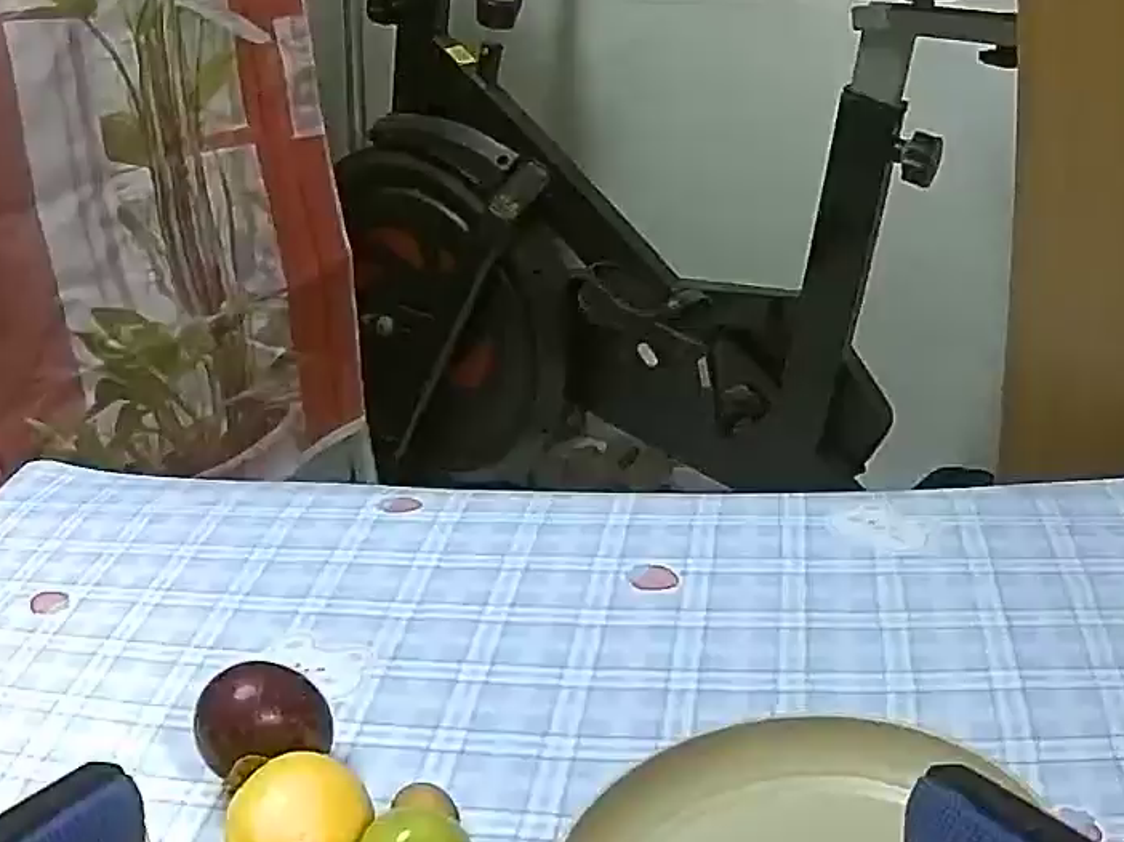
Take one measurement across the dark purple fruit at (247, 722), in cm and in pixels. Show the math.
Real size ≈ 5.9 cm
Edges: (196, 743), (323, 693)
Size in the image = √((323 - 196)² + (743 - 693)²) = 136 px
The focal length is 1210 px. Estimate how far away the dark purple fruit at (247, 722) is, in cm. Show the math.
Distance = focal length × real size / size in the image = 1210 × 5.9 / 136 = 52.5 cm
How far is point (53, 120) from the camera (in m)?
1.099
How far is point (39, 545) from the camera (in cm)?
73.9
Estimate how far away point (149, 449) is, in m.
1.290
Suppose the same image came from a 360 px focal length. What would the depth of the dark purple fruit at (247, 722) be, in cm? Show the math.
Distance = focal length × real size / size in the image = 360 × 5.9 / 136 = 15.6 cm
